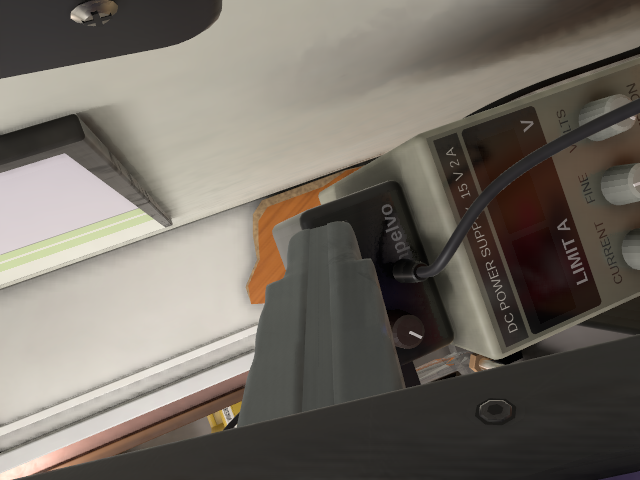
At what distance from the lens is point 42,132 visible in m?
0.23

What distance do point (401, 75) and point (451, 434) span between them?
14.73 inches

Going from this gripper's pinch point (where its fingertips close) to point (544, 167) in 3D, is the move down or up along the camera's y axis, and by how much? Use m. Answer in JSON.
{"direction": "up", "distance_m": 0.036}

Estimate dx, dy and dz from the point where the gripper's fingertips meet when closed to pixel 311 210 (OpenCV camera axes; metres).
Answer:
(-0.006, -0.019, 0.051)

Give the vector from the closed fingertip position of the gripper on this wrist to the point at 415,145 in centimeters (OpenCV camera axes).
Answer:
(3.6, -4.4, 3.4)

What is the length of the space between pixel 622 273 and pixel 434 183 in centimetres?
9.2

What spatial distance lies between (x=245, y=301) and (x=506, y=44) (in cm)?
76.7

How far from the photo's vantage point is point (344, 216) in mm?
237

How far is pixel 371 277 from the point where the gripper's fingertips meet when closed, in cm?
5.2

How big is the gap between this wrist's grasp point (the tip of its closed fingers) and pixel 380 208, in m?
0.06

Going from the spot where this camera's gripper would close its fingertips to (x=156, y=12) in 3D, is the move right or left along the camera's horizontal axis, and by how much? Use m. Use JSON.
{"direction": "left", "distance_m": 0.022}

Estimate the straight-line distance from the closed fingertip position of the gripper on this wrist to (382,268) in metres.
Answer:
0.06

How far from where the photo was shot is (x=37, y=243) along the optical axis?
0.49 metres

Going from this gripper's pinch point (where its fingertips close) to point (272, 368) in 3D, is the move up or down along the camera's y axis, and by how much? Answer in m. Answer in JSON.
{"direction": "down", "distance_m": 0.019}

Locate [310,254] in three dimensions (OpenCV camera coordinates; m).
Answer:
(-0.003, 0.004, 0.160)

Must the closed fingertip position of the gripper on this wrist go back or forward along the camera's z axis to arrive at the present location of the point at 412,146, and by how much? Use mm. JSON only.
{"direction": "forward", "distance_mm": 36}

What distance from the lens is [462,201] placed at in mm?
219

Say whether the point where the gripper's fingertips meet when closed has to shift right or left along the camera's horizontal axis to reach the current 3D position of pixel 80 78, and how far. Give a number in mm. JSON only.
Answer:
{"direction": "left", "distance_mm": 91}

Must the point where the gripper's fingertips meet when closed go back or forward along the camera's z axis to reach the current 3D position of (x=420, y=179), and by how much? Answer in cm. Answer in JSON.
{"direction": "forward", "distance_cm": 4.0}

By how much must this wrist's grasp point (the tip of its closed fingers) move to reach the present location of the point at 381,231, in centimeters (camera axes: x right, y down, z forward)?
(2.4, -1.0, 5.4)
